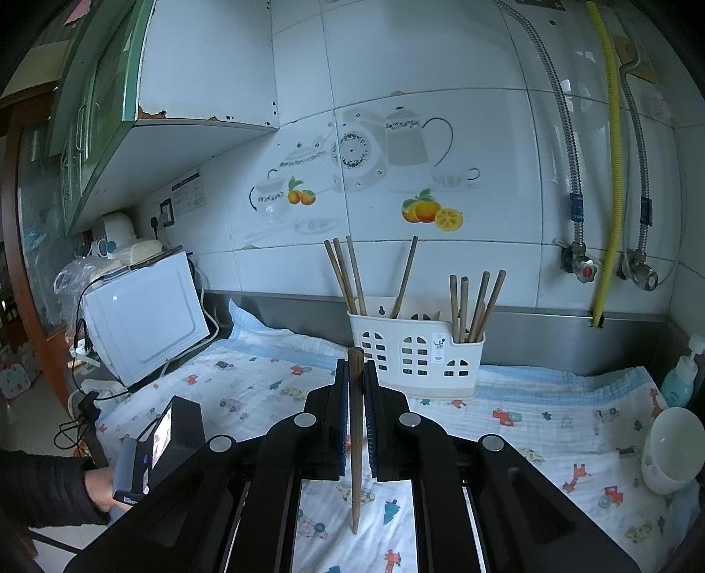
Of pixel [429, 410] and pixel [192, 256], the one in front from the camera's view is pixel [429, 410].
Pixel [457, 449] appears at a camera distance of 0.068 metres.
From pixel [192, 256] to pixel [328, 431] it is 0.808 metres.
